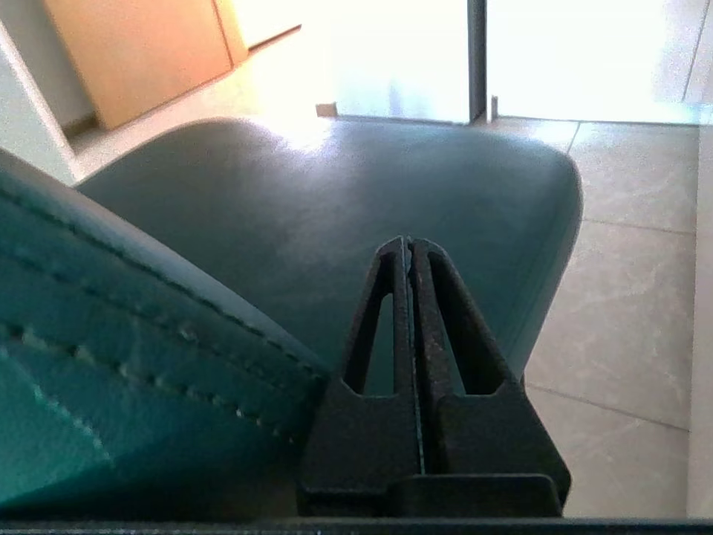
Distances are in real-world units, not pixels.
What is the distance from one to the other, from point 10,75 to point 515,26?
145.2 centimetres

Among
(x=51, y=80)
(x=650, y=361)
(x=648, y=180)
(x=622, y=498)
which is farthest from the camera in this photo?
(x=51, y=80)

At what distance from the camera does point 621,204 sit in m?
1.28

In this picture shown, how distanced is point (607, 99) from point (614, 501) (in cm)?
134.9

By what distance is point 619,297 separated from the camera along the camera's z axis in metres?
1.01

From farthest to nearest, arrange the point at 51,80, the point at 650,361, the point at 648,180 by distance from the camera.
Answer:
the point at 51,80
the point at 648,180
the point at 650,361

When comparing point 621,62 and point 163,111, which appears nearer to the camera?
point 621,62

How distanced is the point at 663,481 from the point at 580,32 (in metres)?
1.37

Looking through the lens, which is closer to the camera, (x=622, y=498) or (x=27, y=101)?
(x=622, y=498)

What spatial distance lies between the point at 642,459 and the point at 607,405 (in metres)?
0.11

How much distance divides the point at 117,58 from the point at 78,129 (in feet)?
1.22

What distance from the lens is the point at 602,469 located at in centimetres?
72.6

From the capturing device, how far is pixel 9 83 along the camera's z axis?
1.04 meters

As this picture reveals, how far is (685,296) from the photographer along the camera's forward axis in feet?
3.22

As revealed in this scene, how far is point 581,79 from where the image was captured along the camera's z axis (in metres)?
1.58

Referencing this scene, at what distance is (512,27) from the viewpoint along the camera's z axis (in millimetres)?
1592

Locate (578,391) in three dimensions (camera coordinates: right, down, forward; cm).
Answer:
(40.2, 22.4, 84.8)

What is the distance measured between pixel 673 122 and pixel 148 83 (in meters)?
2.21

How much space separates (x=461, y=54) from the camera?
5.540 feet

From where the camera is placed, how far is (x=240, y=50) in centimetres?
265.6

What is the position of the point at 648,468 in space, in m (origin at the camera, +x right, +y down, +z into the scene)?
(0.451, 0.310, 0.713)

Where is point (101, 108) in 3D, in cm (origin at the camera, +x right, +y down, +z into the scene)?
(-114.3, -71.4, 214.8)

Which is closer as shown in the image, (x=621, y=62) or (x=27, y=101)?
(x=27, y=101)
